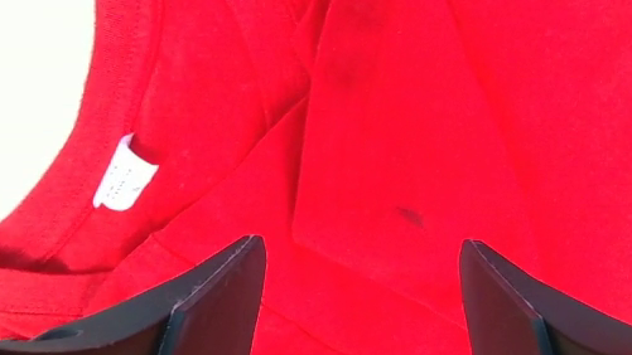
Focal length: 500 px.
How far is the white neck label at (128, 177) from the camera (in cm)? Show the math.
True span: about 1.7 cm
Edges: (107, 167), (146, 185)
Apparent span = sqrt((146 - 107)^2 + (185 - 167)^2) = 43 px
Distance from the camera = focal length * true span / apparent span = 500 * 1.7 / 43 = 19.8 cm
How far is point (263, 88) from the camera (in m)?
0.191
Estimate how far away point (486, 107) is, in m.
0.186
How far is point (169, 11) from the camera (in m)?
0.186
